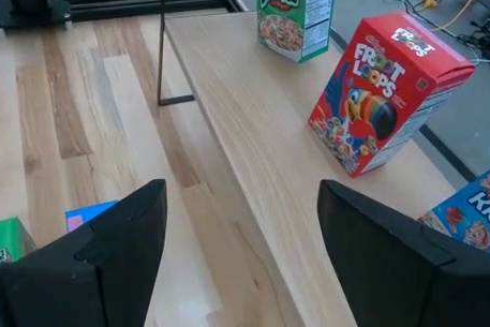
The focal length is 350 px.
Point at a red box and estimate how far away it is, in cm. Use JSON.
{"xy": [402, 71], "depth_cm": 23.4}
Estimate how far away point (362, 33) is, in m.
0.255
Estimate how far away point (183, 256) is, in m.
0.381
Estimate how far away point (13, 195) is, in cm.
40.3
